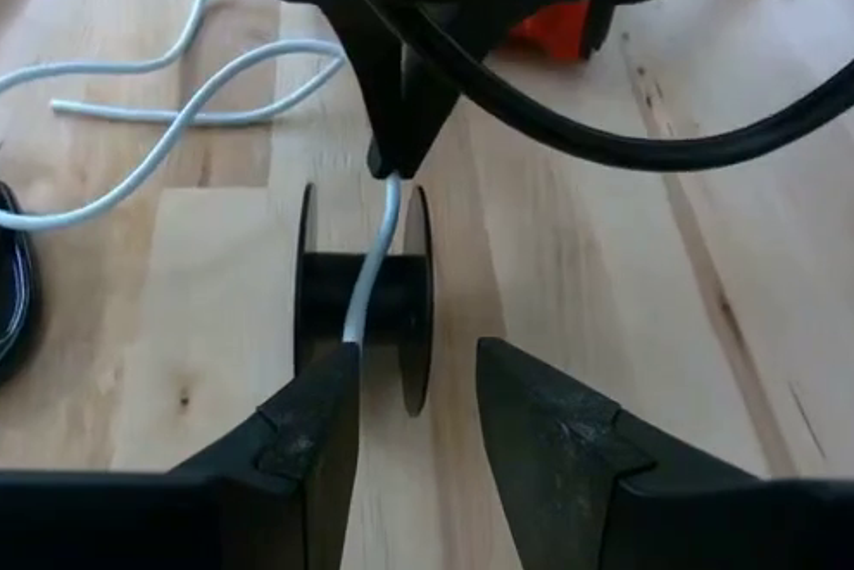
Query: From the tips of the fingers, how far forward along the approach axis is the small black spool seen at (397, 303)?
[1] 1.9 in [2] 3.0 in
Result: 1
